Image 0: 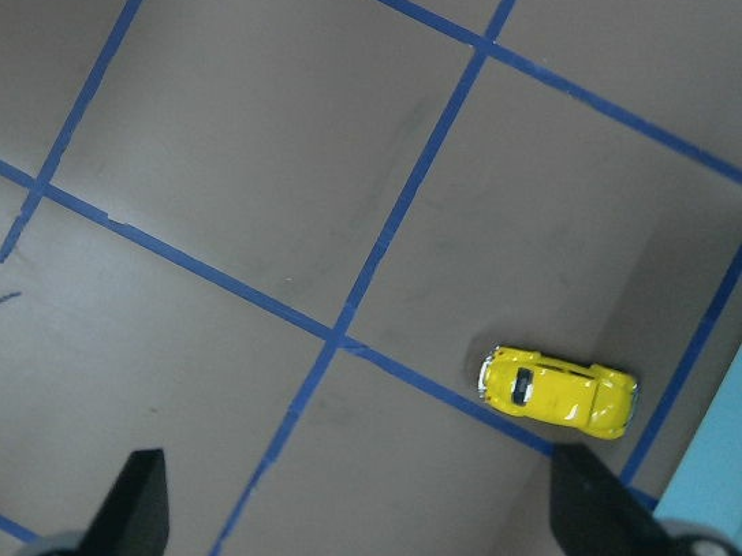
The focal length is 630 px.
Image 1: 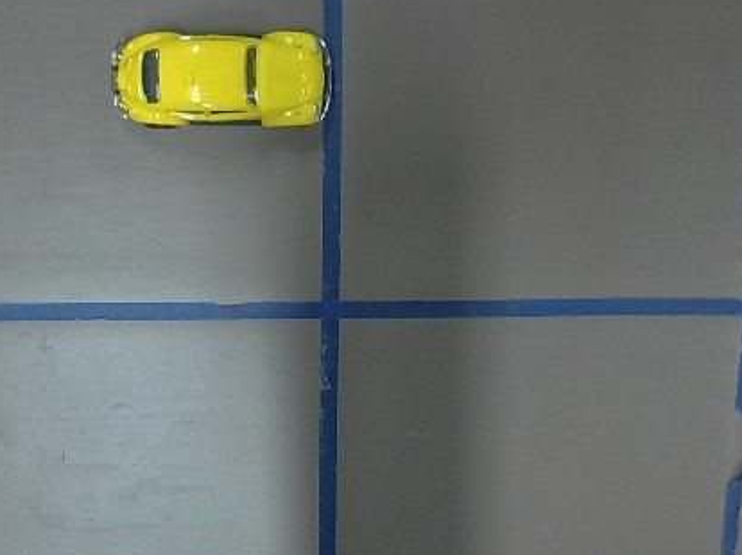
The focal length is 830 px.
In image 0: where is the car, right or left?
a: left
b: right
b
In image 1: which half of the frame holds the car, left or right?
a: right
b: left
b
